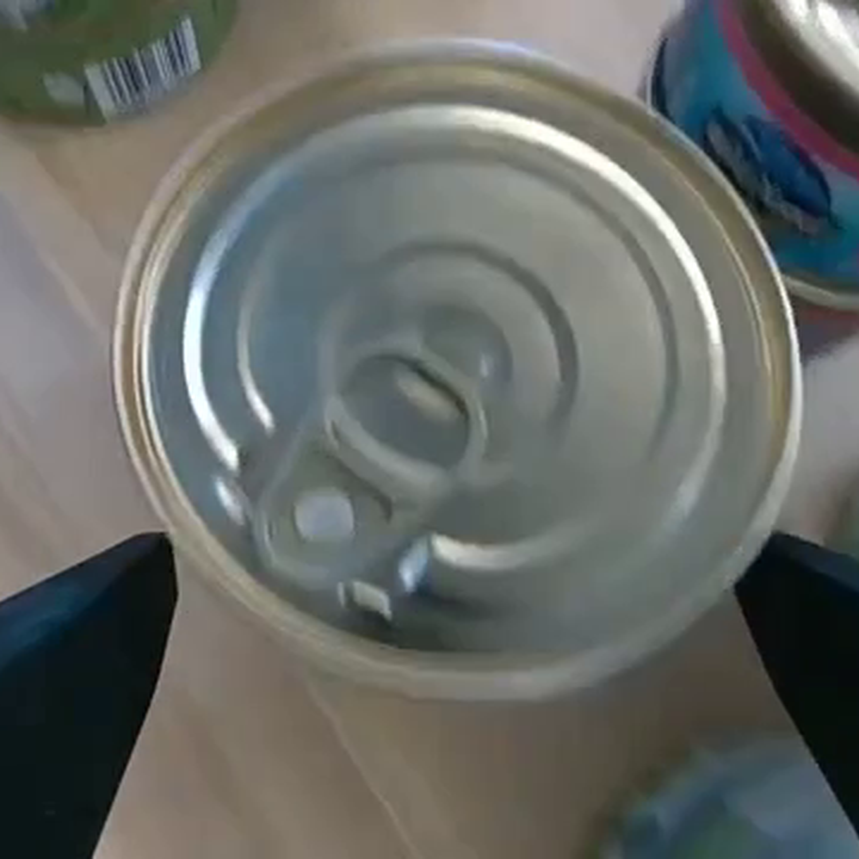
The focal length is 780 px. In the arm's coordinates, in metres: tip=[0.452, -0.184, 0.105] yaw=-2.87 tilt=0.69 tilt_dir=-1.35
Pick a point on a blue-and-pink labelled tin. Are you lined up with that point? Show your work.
Blue-and-pink labelled tin: at (857, 165)
Going straight down, the gripper lands at: (465, 561)
Offset right in the image ~ 0.066 m
Offset up in the image ~ 0.065 m
Image right, in the arm's axes = (cos(yaw), sin(yaw)) = (cos(-2.87), sin(-2.87)) = (-0.963, -0.268)
Image up, in the arm's axes = (-sin(yaw), cos(yaw)) = (0.268, -0.963)
Move = offset right * image right + offset up * image up = 0.066 * (-0.963, -0.268) + 0.065 * (0.268, -0.963) = (-0.046, -0.080) m
New position = tip + move = (0.452, -0.184) + (-0.046, -0.080) = (0.406, -0.264) m
Length of the move = sqrt((-0.046)**2 + (-0.080)**2) = 0.092 m
Lined up (within 0.02 m)? 0.092 >= 0.02, so no
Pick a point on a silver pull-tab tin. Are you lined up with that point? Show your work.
Silver pull-tab tin: at (454, 359)
Going straight down, the gripper lands at: (465, 561)
Offset right in the image ~ -0.003 m
Offset up in the image ~ 0.025 m
Image right, in the arm's axes = (cos(yaw), sin(yaw)) = (cos(-2.87), sin(-2.87)) = (-0.963, -0.268)
Image up, in the arm's axes = (-sin(yaw), cos(yaw)) = (0.268, -0.963)
Move = offset right * image right + offset up * image up = -0.003 * (-0.963, -0.268) + 0.025 * (0.268, -0.963) = (0.010, -0.023) m
New position = tip + move = (0.452, -0.184) + (0.010, -0.023) = (0.462, -0.207) m
Length of the move = sqrt(0.010**2 + (-0.023)**2) = 0.025 m
Lined up (within 0.02 m)? 0.025 >= 0.02, so no
